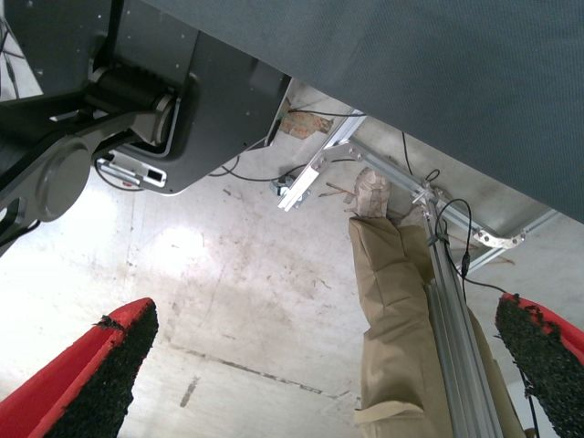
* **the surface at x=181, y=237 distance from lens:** 164 centimetres
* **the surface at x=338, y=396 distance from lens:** 230 centimetres
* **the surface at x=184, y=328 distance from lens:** 208 centimetres
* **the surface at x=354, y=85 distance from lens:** 20 centimetres
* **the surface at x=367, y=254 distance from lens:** 104 centimetres
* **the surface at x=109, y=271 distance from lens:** 186 centimetres
